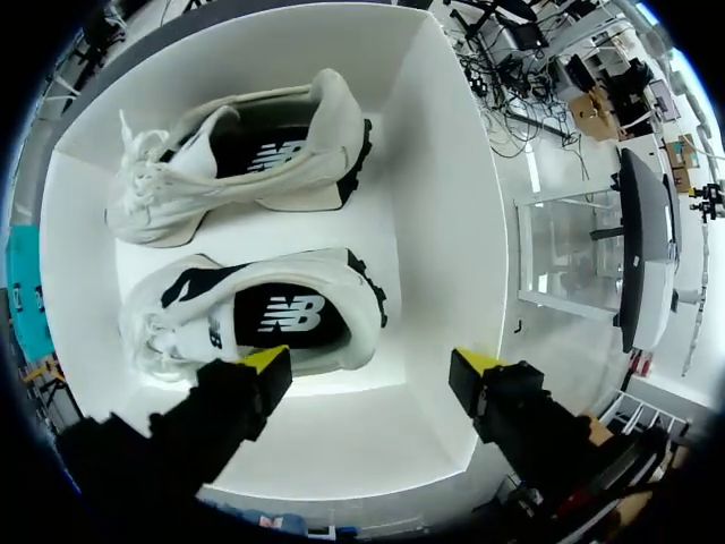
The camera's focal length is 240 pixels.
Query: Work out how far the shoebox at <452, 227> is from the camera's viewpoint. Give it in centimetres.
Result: 12.9
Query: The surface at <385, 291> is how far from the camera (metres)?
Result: 0.229
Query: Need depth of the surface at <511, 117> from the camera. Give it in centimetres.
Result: 104.7
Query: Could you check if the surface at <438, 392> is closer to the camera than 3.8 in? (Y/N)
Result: N
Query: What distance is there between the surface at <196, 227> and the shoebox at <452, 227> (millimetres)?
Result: 235
